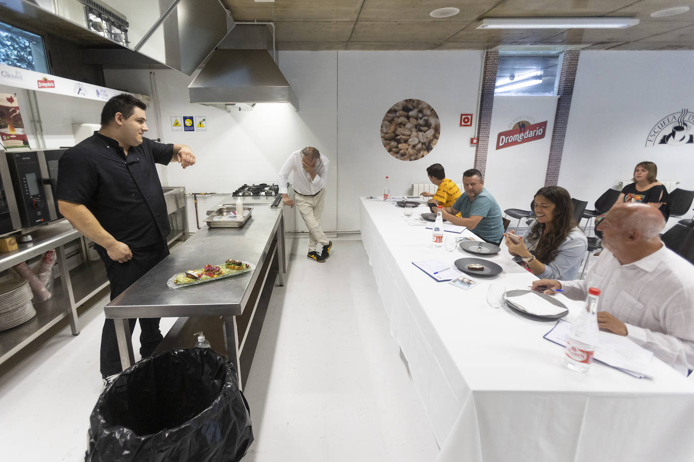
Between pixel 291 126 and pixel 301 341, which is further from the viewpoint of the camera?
pixel 291 126

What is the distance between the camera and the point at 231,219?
298 cm

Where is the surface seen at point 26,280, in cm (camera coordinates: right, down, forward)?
(-249, 39, 264)

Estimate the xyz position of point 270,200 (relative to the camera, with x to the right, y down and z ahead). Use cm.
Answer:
(-95, -38, 424)

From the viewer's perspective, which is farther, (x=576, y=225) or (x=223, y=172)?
(x=223, y=172)

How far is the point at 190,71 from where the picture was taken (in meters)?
3.33

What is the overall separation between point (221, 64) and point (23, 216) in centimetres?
220

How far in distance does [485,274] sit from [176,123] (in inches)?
192

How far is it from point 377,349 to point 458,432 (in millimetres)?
1566

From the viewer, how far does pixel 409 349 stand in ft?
6.86

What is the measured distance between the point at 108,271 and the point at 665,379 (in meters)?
2.82

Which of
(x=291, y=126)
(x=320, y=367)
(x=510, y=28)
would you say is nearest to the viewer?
(x=320, y=367)

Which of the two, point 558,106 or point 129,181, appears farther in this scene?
point 558,106

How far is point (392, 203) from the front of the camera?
4.36 m

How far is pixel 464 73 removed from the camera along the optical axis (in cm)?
515

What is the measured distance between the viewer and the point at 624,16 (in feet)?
12.1

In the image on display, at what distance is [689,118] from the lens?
215 inches

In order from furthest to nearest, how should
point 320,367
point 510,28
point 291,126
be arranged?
1. point 291,126
2. point 510,28
3. point 320,367

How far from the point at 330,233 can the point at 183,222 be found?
234 centimetres

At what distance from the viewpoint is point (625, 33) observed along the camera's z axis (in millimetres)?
4277

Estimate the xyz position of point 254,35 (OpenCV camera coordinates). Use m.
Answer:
(-1.03, -2.19, 3.80)

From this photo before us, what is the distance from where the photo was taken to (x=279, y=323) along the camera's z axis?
10.2 ft

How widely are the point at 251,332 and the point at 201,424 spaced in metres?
1.78
